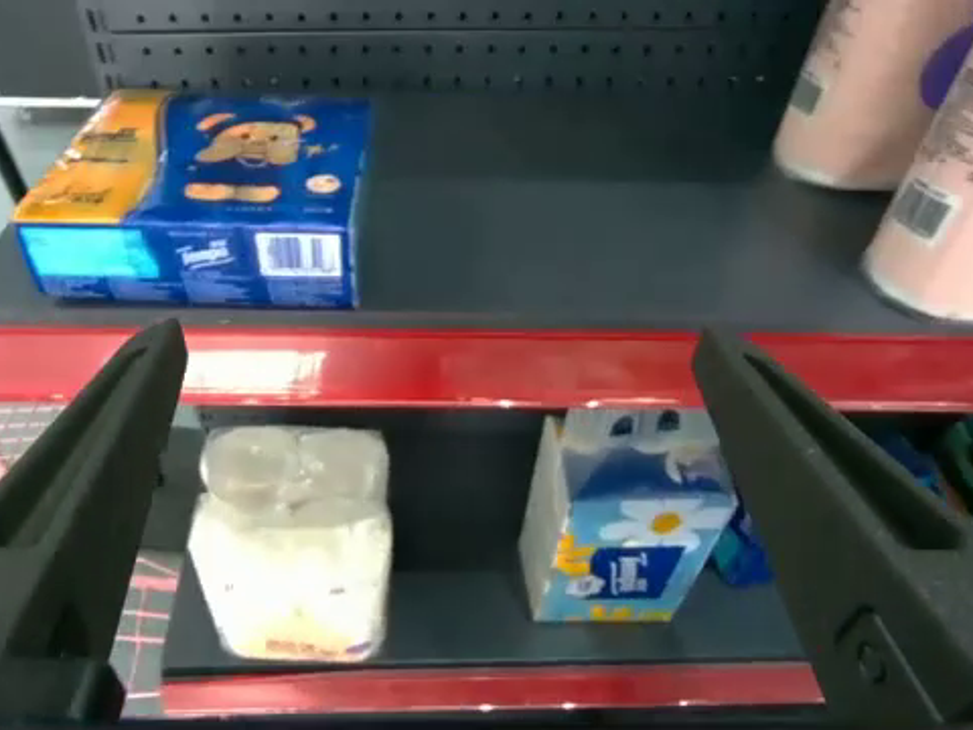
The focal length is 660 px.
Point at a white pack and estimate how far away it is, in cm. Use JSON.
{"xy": [288, 538], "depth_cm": 54.9}
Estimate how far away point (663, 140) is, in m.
0.479
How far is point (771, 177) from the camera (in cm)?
44.2
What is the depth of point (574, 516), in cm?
55.7
